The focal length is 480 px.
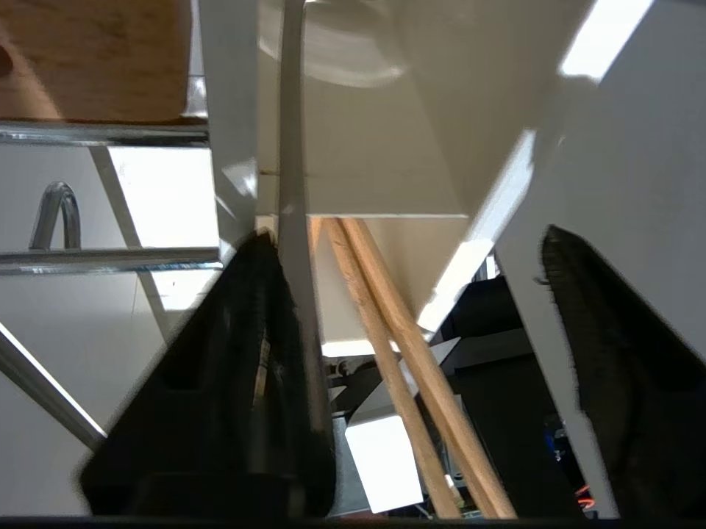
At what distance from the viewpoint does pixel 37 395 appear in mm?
480

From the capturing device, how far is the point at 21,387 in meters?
0.452

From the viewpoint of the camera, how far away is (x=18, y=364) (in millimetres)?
451

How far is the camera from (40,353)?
0.492m

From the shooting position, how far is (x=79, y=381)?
57.5 cm

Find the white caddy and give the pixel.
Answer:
(409, 140)

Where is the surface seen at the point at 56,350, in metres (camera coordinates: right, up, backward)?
(-0.326, -0.094, -0.528)

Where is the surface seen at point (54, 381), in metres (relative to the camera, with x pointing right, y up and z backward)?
(-0.321, -0.126, -0.516)

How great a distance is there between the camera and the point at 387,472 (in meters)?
0.443

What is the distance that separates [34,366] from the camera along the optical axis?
0.479 metres

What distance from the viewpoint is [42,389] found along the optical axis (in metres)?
0.491
